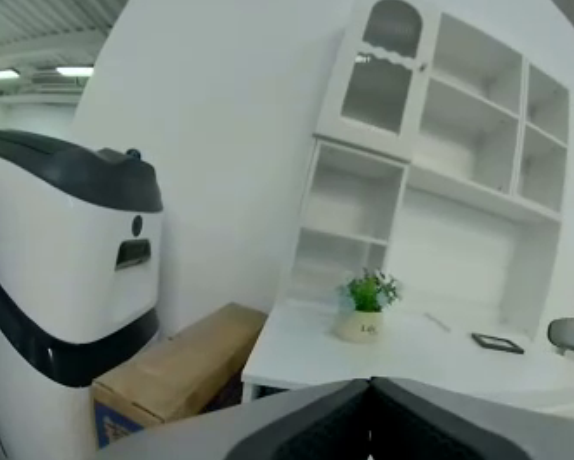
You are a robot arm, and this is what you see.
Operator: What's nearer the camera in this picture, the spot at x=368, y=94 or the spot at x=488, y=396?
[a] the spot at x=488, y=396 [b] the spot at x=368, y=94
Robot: a
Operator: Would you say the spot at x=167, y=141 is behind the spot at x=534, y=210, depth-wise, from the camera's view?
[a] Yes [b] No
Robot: a
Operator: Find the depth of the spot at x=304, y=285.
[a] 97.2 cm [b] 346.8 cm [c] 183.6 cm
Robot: a
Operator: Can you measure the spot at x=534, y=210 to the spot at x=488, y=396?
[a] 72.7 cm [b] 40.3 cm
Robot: a
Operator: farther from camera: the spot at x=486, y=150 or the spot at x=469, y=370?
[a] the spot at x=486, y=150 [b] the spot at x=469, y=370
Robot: a
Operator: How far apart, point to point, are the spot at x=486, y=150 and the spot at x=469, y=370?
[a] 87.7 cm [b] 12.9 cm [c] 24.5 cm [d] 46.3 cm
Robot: a
